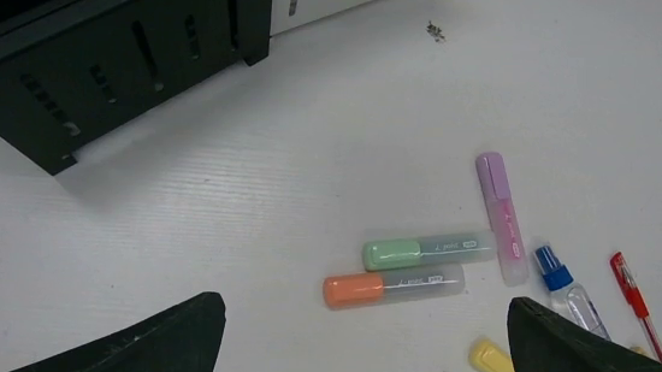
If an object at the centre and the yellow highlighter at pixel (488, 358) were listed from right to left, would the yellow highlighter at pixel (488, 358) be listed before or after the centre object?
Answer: Before.
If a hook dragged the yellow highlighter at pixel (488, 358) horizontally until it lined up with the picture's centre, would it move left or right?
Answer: Left.
